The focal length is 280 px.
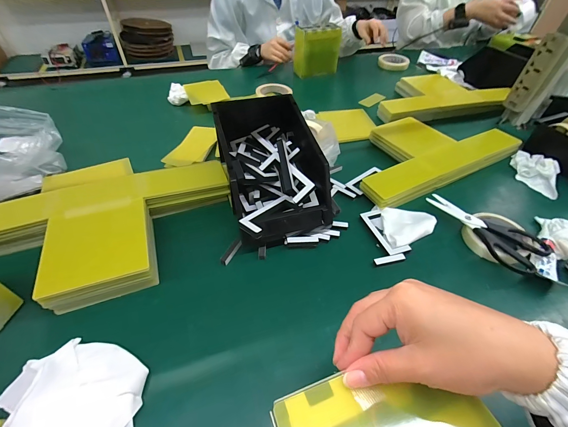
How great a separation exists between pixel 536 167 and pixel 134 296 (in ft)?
2.681

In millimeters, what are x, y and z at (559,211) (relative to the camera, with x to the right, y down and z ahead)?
(533, -4, 540)

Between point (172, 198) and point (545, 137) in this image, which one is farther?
point (545, 137)

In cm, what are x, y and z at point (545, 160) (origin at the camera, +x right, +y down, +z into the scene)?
(56.8, -11.6, 60.9)

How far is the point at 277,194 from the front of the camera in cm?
48.2

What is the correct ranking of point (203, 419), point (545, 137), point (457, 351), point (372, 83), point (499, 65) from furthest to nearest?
point (372, 83)
point (499, 65)
point (545, 137)
point (203, 419)
point (457, 351)

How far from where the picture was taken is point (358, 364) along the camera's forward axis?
201 mm

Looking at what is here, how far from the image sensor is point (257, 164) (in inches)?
18.64

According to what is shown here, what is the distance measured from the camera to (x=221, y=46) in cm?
103.6

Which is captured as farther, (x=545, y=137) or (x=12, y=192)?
(x=545, y=137)

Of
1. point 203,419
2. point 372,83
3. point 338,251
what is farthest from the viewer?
point 372,83

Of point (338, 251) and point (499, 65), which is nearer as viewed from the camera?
point (338, 251)

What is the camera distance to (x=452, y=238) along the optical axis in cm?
48.9

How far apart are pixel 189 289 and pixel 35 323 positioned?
0.664 ft

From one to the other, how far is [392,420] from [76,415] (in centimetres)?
30.4

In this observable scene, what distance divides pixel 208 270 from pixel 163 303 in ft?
0.253

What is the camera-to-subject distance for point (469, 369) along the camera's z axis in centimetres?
16.4

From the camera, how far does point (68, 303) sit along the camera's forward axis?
0.378 metres

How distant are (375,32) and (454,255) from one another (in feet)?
2.461

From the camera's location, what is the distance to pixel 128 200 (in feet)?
1.534

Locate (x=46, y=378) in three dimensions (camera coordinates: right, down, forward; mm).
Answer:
(-268, 186, 316)

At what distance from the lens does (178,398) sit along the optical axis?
1.034 feet

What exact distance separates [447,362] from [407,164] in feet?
1.614
